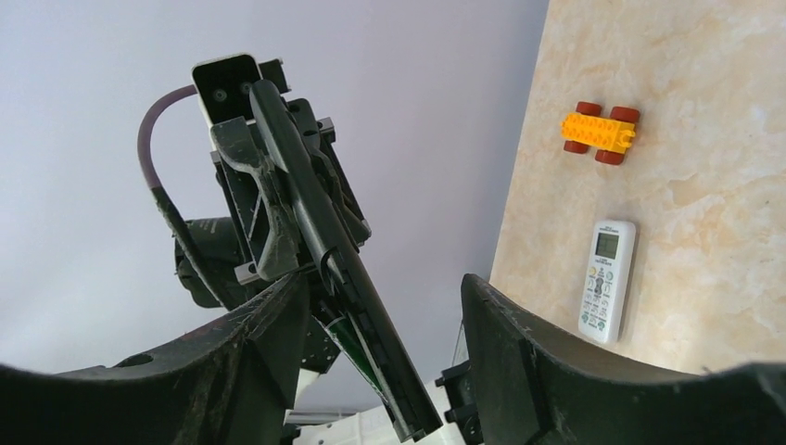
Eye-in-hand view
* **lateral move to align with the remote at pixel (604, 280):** right by 23.1 cm
